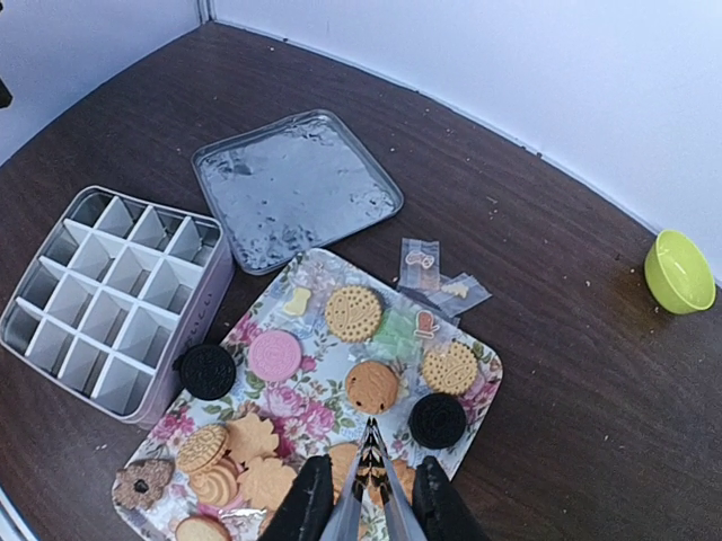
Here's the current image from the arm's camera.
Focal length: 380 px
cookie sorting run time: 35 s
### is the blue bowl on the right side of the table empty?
the bowl there is yellow-green, not blue

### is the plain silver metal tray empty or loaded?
The silver metal tray is empty.

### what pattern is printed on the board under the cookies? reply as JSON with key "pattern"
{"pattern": "floral"}

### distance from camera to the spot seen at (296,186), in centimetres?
40.3 centimetres

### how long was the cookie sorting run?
35 s

